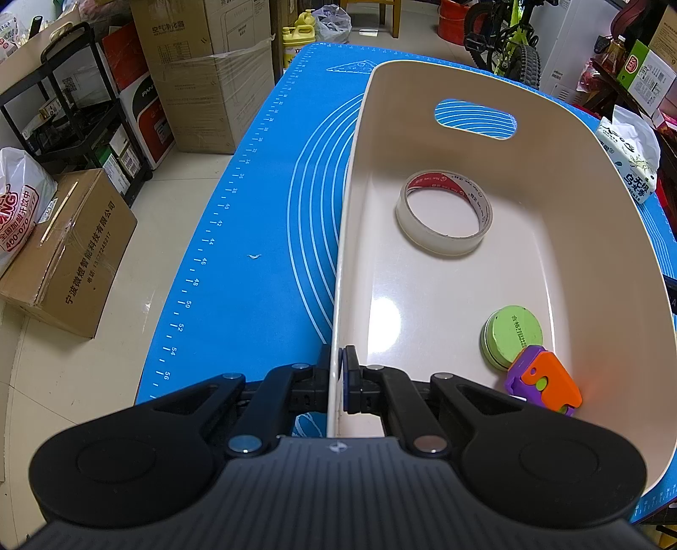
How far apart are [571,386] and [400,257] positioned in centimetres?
16.7

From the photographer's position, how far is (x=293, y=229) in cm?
25.9

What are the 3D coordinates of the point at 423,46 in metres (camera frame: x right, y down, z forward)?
(0.489, -1.364, 1.463)

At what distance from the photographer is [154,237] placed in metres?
0.783

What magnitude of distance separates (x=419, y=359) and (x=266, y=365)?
0.352ft

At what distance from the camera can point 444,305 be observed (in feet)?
0.765

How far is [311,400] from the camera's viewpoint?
0.099 m

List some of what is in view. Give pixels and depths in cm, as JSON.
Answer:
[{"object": "green round tin", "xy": [512, 334], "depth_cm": 20.4}, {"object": "cream plastic bin", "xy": [550, 203], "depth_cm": 25.4}]

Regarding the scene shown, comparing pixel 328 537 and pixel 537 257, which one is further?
pixel 537 257

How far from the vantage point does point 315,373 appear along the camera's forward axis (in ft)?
0.363

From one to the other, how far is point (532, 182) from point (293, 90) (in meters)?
0.315

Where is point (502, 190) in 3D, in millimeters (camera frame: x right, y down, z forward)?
(165, -87, 284)

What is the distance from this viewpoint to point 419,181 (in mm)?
276

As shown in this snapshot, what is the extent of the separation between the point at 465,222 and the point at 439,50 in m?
1.793

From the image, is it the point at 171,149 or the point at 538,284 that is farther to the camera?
the point at 171,149

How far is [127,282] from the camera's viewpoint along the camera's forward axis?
716 millimetres

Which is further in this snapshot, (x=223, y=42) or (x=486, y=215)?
(x=223, y=42)

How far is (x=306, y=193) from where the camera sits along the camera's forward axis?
279mm
